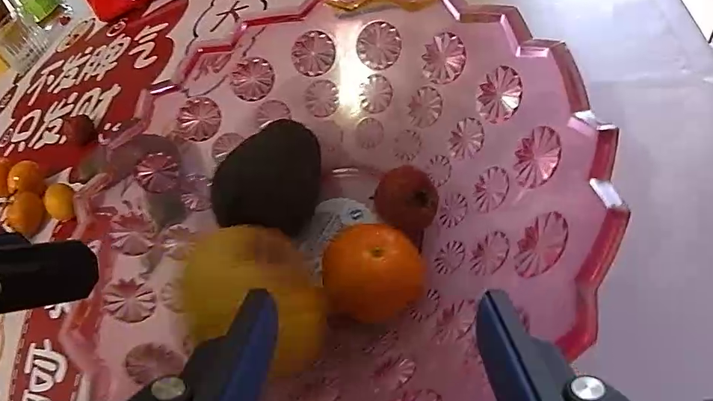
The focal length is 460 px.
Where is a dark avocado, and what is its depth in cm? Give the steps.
Position in the image: (268, 183)
Edge pixels: (218, 168), (320, 182)
Span in pixels = √((320 - 218)² + (182 - 168)²) = 103 px
Real span ≈ 5.5 cm
Depth = focal length · real span / span in pixels = 460 · 5.5 / 103 = 24.6 cm
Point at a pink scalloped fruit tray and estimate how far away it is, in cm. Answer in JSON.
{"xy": [451, 89], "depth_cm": 24.5}
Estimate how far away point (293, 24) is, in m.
0.28
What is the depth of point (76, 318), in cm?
18.3
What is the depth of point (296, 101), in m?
0.28
